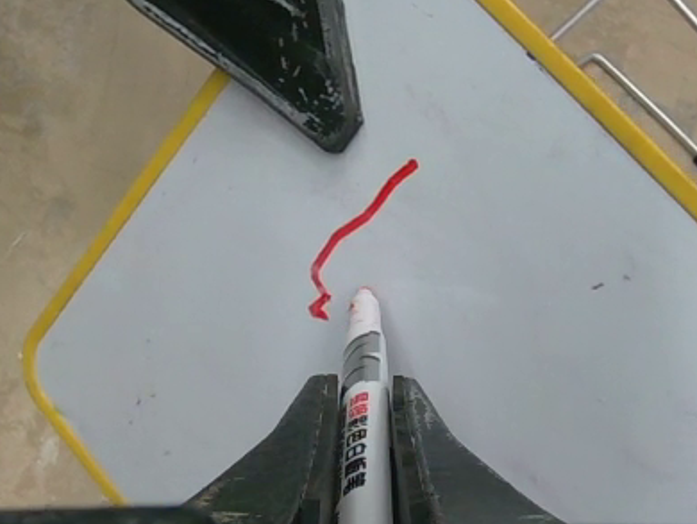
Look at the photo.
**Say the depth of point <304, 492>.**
Its depth is about 8 cm.

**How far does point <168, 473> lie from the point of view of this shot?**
I'd say 23 cm.

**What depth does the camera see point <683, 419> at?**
I'd say 17 cm.

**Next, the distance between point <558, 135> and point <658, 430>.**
Approximately 8 cm.

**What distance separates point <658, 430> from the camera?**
Estimated at 17 cm.

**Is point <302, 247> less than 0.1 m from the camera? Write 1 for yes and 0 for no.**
0

